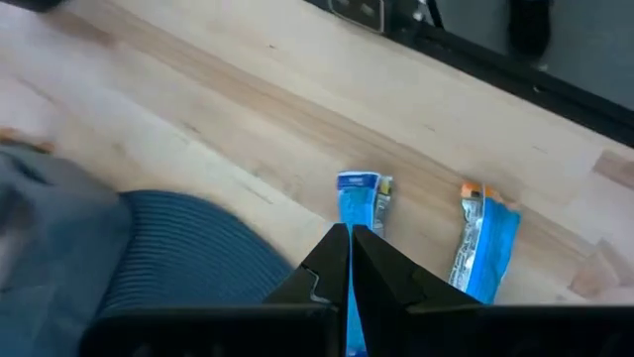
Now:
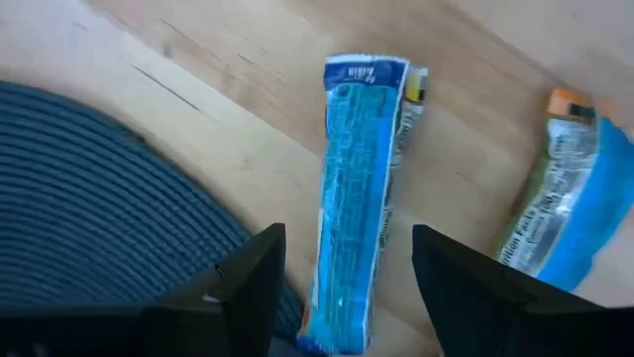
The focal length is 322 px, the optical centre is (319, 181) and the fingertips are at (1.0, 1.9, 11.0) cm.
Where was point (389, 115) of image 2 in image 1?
[369, 202]
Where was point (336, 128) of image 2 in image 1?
[343, 210]
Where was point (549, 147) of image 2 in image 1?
[465, 215]
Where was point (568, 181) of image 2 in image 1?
[474, 234]
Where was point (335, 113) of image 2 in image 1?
[342, 202]
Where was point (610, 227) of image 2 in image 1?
[502, 258]
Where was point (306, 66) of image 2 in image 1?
[328, 178]
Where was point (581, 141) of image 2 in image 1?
[476, 211]
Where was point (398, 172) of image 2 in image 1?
[382, 233]
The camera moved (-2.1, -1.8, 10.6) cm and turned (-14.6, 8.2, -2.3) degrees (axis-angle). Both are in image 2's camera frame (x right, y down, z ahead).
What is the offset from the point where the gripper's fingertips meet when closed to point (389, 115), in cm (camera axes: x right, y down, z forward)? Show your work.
Same point in image 1: (369, 202)
Lens distortion: small
Corrected for the turn = (369, 202) rotated by (14.6, -8.2, 2.3) degrees = (323, 120)
Shift in x = 323 - 389 = -66 px
Pixels from centre = 323 - 319 = 4 px
Depth = (focal length * move right - pixels from centre * move ahead) / shift = (322 * (-2.1) - 4 * 10.6) / (-66) = (-676.2 - 42.4) / (-66) = -718.6 / (-66) = 10.9 cm
Right of the camera = (x - centre x) * depth / focal length = (389 - 319) * 10.9 / 322 = 2.4 cm
Down from the camera = (y - centre y) * depth / focal length = (115 - 181) * 10.9 / 322 = -2.2 cm
Offset = (right, down, depth) - fingertips = (2.4, -2.2, 10.9) - (1.0, 1.9, 11.0) = (1.4, -4.1, -0.1) cm
Would the fingertips close on that exact spot? no
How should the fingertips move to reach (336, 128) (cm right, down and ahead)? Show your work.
Same point in image 1: (343, 210)
Lens distortion: small
Corrected for the turn = (343, 210) rotated by (14.6, -8.2, 2.3) degrees = (297, 127)
Shift in x = 297 - 336 = -39 px
Pixels from centre = 297 - 319 = -22 px
Depth = (focal length * move right - pixels from centre * move ahead) / shift = (322 * (-2.1) - (-22) * 10.6) / (-39) = (-676.2 - (-233.2)) / (-39) = -443 / (-39) = 11.4 cm
Right of the camera = (x - centre x) * depth / focal length = (336 - 319) * 11.4 / 322 = 0.6 cm
Down from the camera = (y - centre y) * depth / focal length = (128 - 181) * 11.4 / 322 = -1.9 cm
Offset = (right, down, depth) - fingertips = (0.6, -1.9, 11.4) - (1.0, 1.9, 11.0) = (-0.4, -3.8, 0.4) cm
Would the fingertips close on that exact spot? no
